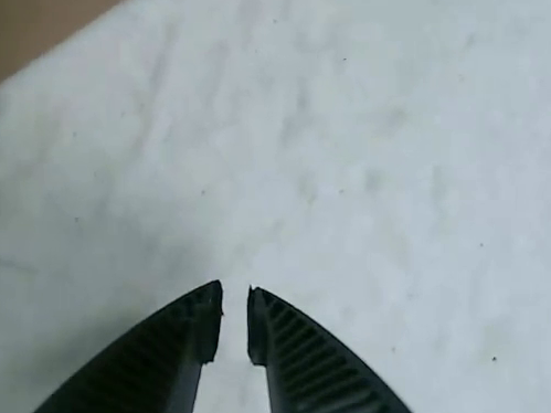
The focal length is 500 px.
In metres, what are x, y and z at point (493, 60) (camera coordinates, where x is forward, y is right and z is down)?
(0.201, 0.085, -0.057)

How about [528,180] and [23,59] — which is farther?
[528,180]

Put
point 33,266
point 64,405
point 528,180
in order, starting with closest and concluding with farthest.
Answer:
point 64,405 → point 33,266 → point 528,180

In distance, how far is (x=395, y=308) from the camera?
0.173 m

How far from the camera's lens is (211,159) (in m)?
0.161

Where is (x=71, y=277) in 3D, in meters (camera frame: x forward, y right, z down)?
(0.143, -0.060, 0.021)

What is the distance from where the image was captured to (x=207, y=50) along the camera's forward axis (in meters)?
0.166

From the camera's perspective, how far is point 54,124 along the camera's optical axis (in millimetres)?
148

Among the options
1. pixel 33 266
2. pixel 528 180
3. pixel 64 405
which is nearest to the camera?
pixel 64 405

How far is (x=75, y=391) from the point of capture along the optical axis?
87mm

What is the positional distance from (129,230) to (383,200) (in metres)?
0.087

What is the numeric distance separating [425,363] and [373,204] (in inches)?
2.26

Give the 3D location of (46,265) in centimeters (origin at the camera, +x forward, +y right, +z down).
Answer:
(14.2, -6.6, 1.7)

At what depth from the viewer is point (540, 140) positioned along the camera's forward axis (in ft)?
0.662

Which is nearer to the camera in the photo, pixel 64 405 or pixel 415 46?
pixel 64 405

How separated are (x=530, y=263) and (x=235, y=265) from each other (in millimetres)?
114

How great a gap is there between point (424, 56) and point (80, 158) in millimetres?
129

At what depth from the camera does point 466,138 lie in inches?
7.53

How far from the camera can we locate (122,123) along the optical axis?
0.507 ft

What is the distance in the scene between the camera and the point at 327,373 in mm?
97

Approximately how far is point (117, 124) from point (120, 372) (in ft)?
0.279
